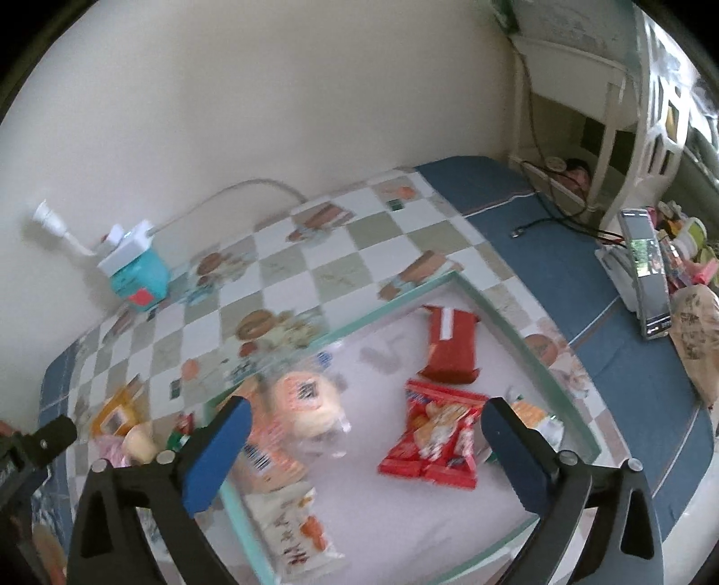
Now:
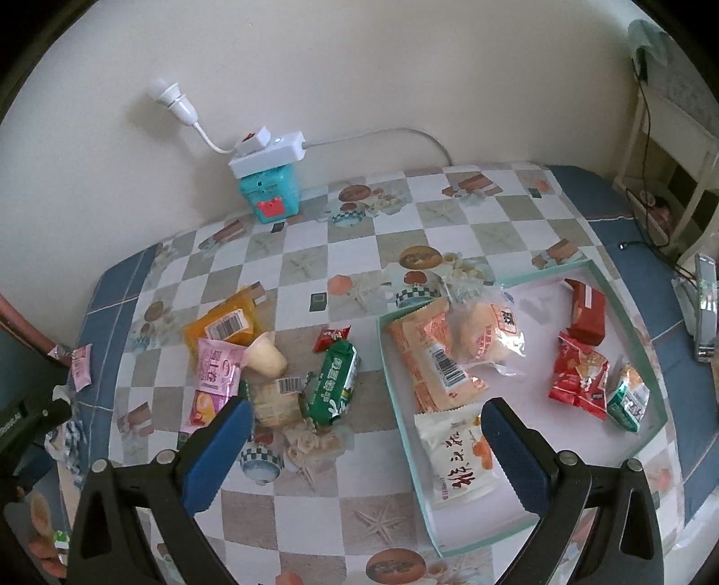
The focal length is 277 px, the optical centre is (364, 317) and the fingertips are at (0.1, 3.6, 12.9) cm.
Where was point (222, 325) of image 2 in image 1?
[110, 421]
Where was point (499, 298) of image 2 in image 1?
[305, 365]
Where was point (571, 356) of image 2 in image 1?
[418, 412]
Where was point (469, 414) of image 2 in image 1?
[295, 493]
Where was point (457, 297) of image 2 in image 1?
[271, 370]
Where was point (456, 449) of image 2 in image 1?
[284, 530]
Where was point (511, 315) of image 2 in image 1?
[314, 385]
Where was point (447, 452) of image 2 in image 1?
[276, 532]
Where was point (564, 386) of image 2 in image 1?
[396, 460]
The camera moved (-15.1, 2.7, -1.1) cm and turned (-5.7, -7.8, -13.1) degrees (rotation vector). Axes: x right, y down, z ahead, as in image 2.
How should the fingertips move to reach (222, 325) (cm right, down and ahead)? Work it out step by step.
In image 1: (110, 421)
Lens distortion: too large to triangulate
Depth ≈ 28.3 cm
Right of the camera ≈ -16.0 cm
Down from the camera ≈ 0.9 cm
Offset = (right, down, depth) − fingertips = (-16.0, 0.9, 28.3) − (0.1, 3.6, 12.9) = (-16.1, -2.7, 15.4) cm
Would closing now pinch that exact spot? no
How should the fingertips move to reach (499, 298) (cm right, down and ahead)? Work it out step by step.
In image 1: (305, 365)
Lens distortion: too large to triangulate
Depth ≈ 24.1 cm
Right of the camera ≈ 12.8 cm
Down from the camera ≈ -1.8 cm
Offset = (right, down, depth) − fingertips = (12.8, -1.8, 24.1) − (0.1, 3.6, 12.9) = (12.7, -5.4, 11.2) cm
Would closing now pinch that exact spot? no
